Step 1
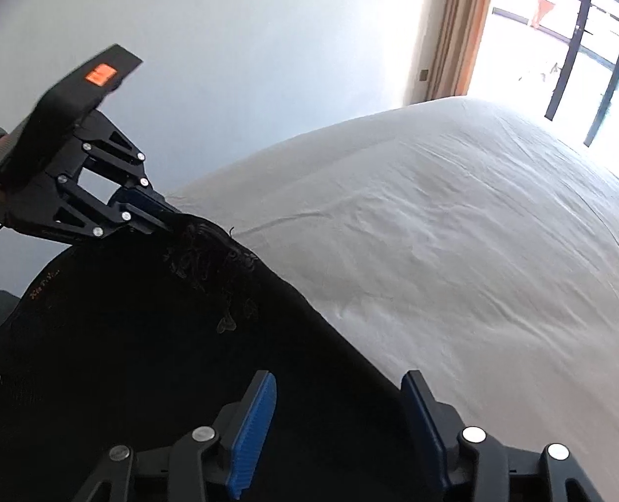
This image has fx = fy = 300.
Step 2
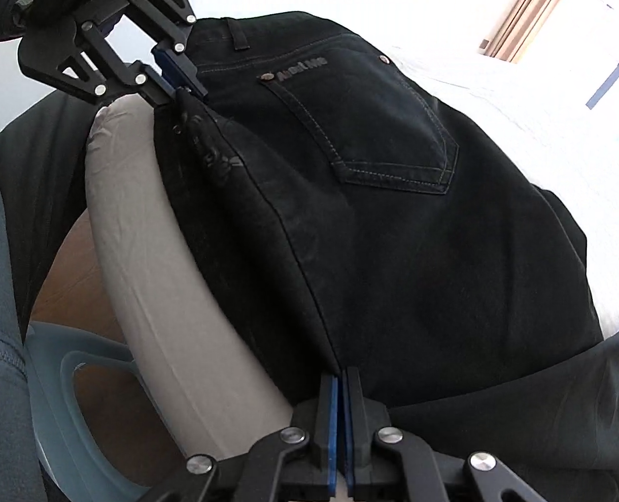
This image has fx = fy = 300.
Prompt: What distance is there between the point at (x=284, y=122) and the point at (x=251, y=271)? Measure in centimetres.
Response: 8.6

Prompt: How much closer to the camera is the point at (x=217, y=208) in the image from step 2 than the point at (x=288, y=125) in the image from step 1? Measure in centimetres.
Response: 119.9

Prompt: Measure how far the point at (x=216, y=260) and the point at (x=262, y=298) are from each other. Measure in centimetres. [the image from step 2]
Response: 3.1

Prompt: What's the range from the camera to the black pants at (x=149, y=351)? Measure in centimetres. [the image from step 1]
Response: 20.6

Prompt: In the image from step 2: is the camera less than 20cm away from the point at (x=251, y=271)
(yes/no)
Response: Yes

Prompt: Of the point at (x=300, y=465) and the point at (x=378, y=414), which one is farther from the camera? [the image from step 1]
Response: point at (x=378, y=414)

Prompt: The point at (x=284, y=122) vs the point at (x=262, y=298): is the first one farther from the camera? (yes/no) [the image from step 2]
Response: Yes

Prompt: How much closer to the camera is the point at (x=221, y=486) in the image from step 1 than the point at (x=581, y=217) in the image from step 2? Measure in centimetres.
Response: 20.5

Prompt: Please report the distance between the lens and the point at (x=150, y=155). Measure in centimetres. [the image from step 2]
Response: 17.7

